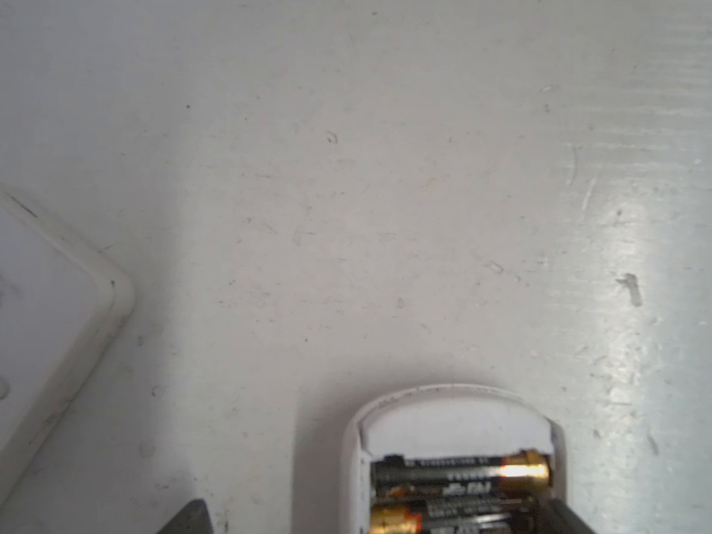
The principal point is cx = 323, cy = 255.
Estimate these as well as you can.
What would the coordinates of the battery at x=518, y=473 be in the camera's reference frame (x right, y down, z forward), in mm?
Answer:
(34, 39, 90)
